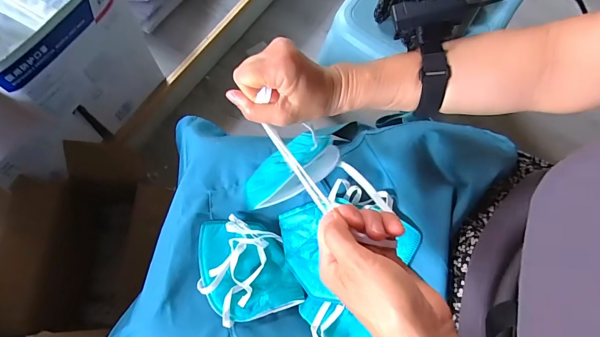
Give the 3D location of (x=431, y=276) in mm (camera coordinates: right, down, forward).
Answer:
(125, 103, 343)

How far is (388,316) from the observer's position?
0.23m

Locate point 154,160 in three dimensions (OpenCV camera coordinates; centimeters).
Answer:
(-37.6, -2.1, 92.0)

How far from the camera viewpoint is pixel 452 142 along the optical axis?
0.40 m

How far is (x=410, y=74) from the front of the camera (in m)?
0.35

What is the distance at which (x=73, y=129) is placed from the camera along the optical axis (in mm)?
721

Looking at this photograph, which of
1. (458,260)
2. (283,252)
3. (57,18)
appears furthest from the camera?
(57,18)

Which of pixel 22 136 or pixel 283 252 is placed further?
pixel 22 136

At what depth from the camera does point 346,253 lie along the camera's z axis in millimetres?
254

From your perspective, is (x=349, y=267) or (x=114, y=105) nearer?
(x=349, y=267)

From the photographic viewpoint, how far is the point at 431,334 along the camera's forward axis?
0.23 metres

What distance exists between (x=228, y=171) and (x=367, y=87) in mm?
199

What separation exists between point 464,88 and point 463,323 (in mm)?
218

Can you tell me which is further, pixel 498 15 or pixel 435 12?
pixel 498 15

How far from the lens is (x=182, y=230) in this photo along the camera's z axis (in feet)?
1.41

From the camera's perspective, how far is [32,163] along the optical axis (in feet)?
2.21

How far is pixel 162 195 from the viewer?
2.439 ft

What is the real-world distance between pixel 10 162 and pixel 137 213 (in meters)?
0.25

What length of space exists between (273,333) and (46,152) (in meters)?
0.59

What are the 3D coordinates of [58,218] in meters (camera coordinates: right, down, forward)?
(-0.493, 0.103, 0.721)

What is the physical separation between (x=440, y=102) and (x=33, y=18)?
0.61m

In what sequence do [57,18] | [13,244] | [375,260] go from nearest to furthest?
[375,260] < [57,18] < [13,244]

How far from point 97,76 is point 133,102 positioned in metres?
0.16
